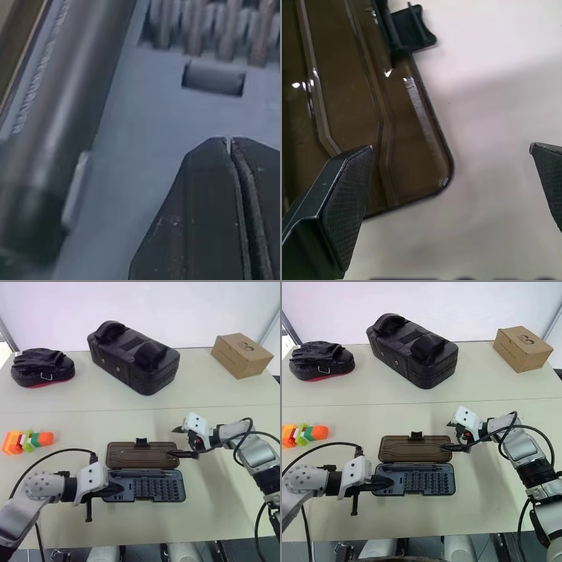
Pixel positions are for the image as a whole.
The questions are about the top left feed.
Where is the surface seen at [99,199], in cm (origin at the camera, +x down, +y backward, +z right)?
(1.2, -10.7, -0.8)

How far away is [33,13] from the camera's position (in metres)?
0.14

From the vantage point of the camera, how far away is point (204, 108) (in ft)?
0.38

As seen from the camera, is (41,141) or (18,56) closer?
(41,141)

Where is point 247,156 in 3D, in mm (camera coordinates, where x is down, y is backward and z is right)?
(3, -87, 19)

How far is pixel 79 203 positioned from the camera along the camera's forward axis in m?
0.10

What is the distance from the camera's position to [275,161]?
8.3 centimetres

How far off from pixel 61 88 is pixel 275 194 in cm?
5.6

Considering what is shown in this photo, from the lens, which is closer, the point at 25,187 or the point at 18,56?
the point at 25,187

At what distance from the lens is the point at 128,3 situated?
12.5cm

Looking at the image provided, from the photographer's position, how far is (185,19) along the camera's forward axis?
12.6 centimetres

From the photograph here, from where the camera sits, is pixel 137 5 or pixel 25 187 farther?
pixel 137 5

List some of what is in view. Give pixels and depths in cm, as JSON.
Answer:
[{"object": "driver handle", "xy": [74, 77], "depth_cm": 11.0}]

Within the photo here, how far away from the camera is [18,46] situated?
5.36 inches

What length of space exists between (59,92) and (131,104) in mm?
18

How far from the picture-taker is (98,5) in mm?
119
